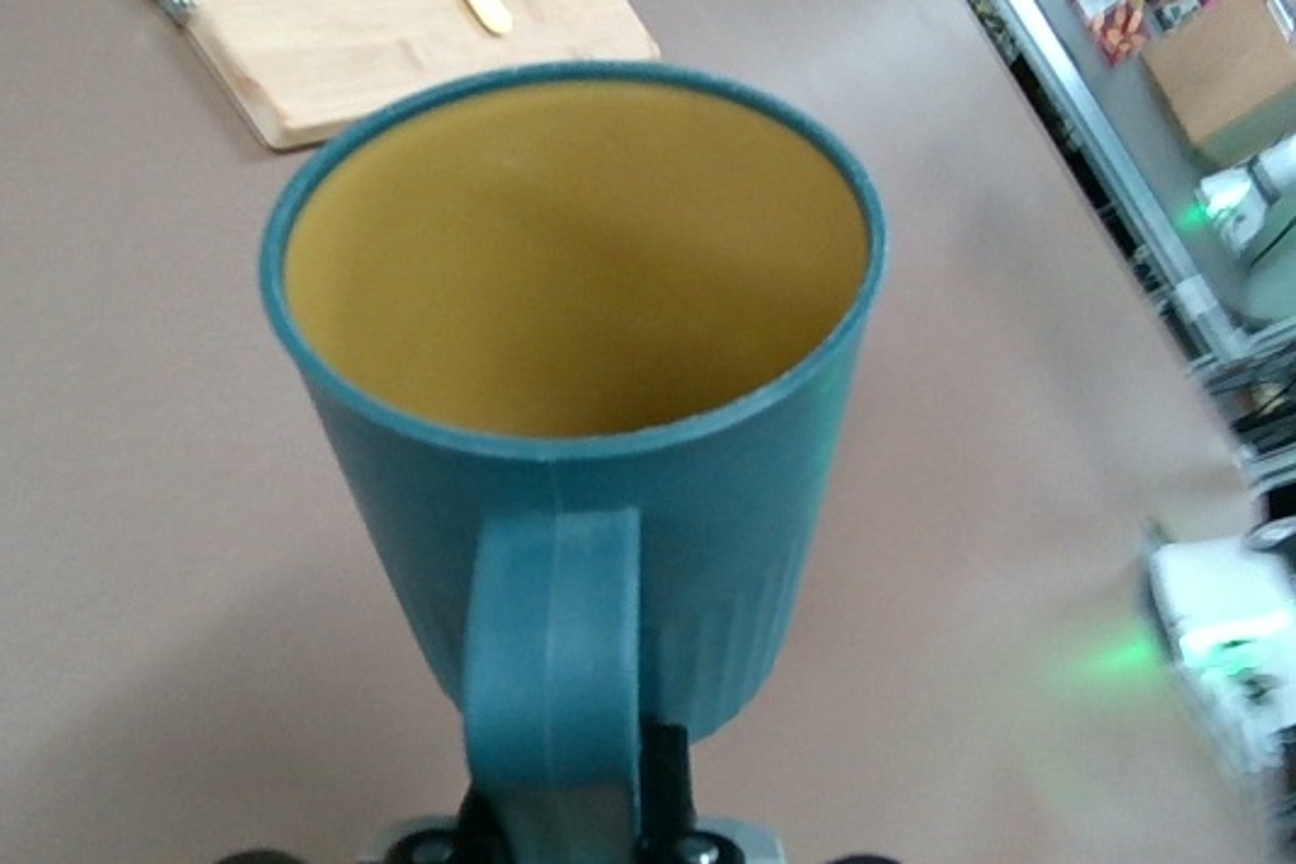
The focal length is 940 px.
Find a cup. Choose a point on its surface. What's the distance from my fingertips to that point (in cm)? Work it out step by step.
Where the fingertips would meet: at (587, 778), depth: about 16.4 cm
Cup: at (571, 292), depth: about 16.4 cm
Forward = object depth - fingertip depth = 16.4 - 16.4 = 0.0 cm
Right of the fingertips: about -0.3 cm
Down from the fingertips: about -8.5 cm
Total distance = sqrt(forward^2 + right^2 + down^2) = sqrt(0.0^2 + (-0.3)^2 + (-8.5)^2) = 8.5 cm
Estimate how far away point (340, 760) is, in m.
0.31
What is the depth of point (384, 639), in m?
0.34
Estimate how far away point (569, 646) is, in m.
0.10
